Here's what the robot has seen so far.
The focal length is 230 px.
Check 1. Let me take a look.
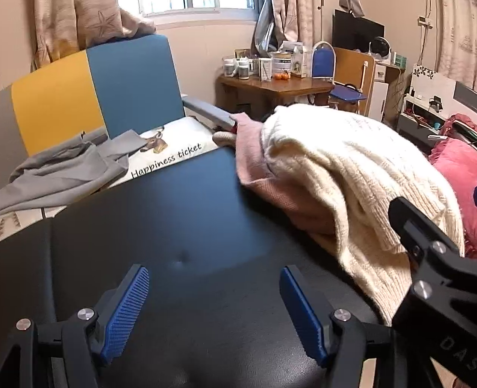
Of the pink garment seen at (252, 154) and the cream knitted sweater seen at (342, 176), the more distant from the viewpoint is the pink garment.
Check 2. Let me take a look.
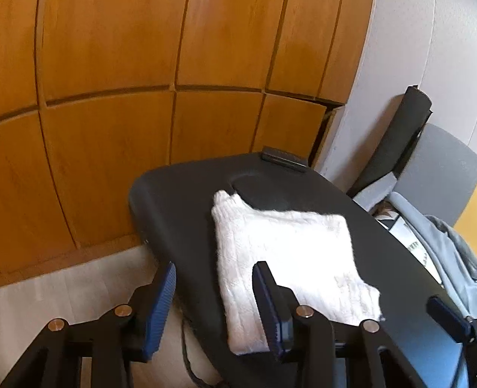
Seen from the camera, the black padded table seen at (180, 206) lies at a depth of 17 inches.
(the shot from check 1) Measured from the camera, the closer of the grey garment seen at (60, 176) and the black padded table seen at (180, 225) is the black padded table.
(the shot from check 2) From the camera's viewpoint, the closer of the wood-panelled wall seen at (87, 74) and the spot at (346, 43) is the wood-panelled wall seen at (87, 74).
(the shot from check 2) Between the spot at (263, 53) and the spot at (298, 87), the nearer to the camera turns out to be the spot at (263, 53).
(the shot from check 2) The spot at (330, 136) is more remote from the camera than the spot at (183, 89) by 29 inches.
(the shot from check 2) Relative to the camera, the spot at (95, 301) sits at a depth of 25 inches.
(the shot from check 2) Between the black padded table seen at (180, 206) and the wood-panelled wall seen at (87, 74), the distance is 16 inches.
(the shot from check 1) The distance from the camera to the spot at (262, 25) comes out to 51 inches.
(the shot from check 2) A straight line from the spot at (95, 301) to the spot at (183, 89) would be 30 inches long.
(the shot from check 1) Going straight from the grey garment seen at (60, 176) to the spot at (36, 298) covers 21 inches.
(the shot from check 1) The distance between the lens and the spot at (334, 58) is 66 inches.
